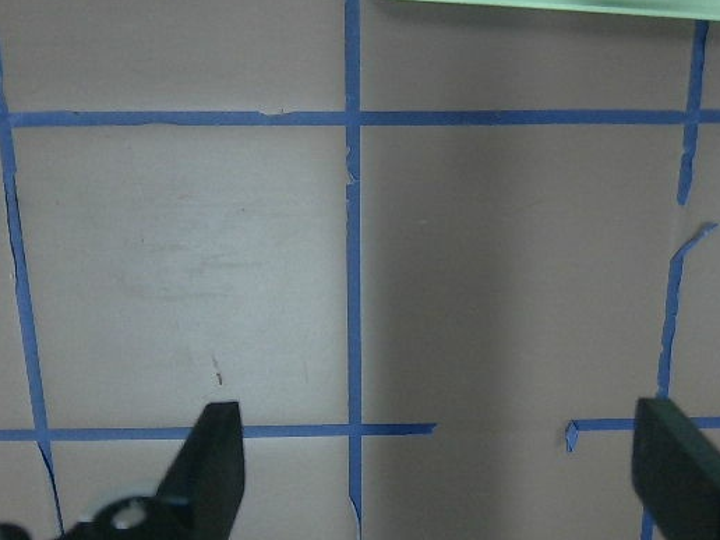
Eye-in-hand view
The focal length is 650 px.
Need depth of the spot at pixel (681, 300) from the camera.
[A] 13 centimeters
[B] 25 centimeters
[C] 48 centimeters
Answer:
C
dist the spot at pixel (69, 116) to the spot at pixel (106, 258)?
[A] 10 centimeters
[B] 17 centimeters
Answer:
A
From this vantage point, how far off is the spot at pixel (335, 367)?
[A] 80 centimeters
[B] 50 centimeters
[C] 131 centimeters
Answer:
B
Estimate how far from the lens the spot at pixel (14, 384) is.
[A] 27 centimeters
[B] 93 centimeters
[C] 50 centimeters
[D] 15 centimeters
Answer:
C
